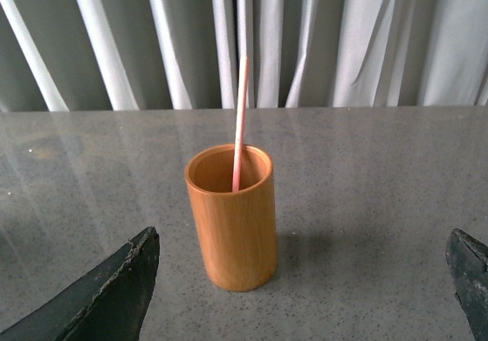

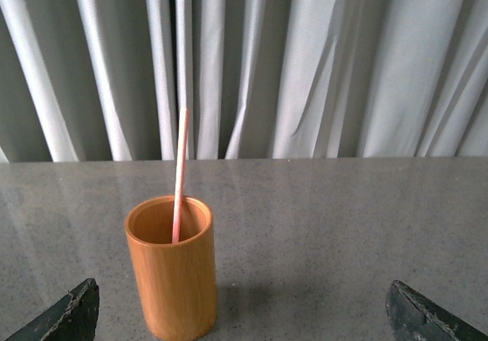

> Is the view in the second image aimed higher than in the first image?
yes
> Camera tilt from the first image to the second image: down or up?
up
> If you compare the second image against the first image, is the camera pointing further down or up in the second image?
up
